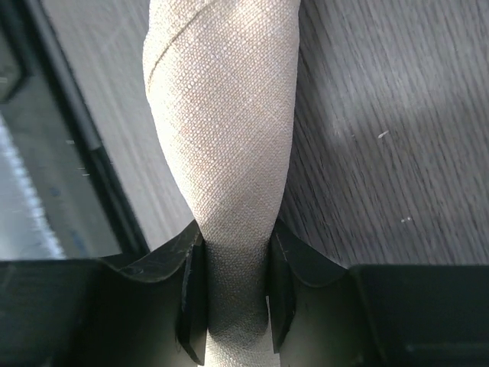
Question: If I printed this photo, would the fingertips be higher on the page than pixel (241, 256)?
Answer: yes

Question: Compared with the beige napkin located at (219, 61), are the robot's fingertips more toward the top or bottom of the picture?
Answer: bottom

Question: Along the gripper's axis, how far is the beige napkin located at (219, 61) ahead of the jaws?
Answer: around 0.4 in

